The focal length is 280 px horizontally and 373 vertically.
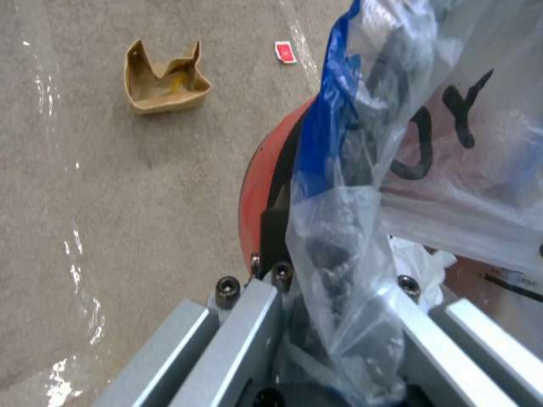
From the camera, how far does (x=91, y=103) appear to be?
47.3cm

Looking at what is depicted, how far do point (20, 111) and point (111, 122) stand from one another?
124 millimetres

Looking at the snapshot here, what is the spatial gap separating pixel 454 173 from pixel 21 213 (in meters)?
0.525

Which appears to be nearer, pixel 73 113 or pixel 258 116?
pixel 73 113

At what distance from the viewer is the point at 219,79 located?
0.585 meters

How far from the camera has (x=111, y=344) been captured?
400mm

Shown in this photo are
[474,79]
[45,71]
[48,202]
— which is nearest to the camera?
[474,79]

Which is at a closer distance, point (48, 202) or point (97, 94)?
point (48, 202)

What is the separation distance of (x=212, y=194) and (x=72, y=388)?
296 mm

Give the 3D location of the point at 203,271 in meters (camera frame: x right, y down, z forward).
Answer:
(-0.116, 0.090, 0.476)

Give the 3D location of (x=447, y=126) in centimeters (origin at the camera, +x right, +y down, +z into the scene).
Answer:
(7.3, -2.4, 11.4)

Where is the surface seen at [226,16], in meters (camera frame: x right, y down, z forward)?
(-0.103, -0.321, 0.634)

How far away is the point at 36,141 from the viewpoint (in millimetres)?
428

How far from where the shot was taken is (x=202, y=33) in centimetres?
59.8

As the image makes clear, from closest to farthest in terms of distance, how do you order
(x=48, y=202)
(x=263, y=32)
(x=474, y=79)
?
(x=474, y=79) → (x=48, y=202) → (x=263, y=32)

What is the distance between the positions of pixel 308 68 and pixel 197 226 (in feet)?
1.367

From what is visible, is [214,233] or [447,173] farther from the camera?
[214,233]

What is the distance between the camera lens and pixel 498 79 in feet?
0.332

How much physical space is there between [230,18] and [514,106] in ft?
2.080

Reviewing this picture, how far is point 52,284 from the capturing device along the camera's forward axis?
15.43 inches

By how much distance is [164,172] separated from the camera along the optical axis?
493 millimetres

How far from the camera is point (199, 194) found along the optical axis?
50.6cm

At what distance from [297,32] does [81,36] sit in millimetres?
476
